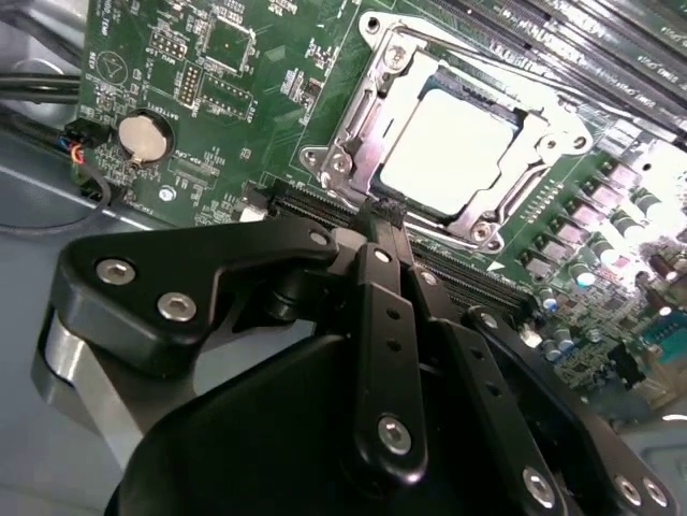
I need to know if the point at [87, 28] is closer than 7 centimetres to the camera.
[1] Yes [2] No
2
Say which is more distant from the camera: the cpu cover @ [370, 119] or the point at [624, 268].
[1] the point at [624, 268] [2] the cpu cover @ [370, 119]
1
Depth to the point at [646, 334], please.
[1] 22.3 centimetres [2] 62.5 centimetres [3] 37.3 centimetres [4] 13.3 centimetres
1
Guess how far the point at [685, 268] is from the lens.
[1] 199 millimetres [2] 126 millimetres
1
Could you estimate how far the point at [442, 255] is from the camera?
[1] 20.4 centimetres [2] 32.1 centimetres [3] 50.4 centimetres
1
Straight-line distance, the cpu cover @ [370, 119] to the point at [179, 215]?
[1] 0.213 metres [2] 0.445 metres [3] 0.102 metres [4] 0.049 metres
3
